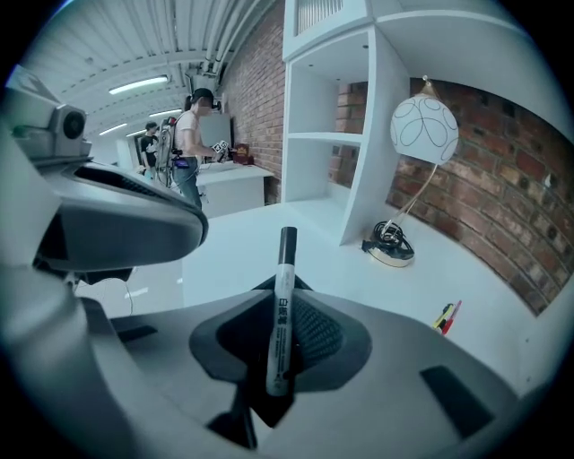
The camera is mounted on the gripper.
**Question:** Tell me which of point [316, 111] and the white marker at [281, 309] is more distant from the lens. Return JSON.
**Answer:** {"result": "point [316, 111]"}

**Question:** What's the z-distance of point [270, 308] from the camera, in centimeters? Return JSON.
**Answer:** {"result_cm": 9.7}

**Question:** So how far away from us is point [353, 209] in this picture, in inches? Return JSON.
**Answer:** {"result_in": 11.1}

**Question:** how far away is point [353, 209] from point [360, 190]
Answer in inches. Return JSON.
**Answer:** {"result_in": 1.7}

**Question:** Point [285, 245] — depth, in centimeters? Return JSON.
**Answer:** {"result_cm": 12.6}

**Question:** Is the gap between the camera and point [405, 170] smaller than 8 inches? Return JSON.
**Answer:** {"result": false}

